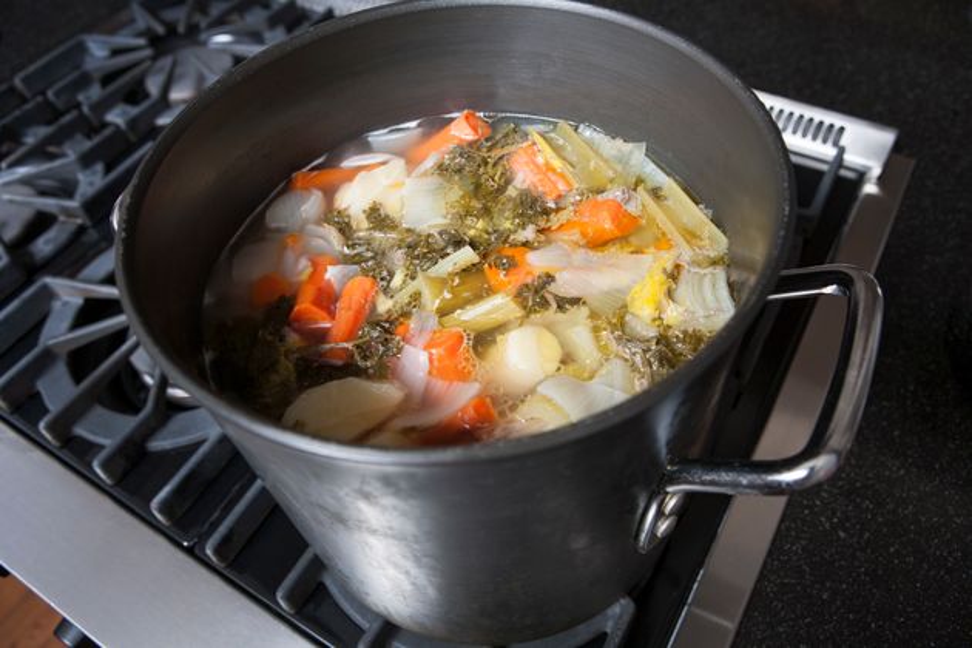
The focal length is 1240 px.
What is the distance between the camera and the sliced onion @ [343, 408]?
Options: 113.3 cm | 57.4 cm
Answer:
57.4 cm
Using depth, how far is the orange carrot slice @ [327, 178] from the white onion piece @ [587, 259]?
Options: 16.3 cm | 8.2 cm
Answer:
16.3 cm
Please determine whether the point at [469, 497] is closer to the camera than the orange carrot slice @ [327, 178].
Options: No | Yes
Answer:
Yes
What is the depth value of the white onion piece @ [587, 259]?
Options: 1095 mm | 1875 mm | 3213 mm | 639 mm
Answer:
639 mm
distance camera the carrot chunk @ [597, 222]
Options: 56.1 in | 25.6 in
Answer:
25.6 in
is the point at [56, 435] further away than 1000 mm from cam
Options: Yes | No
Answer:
No
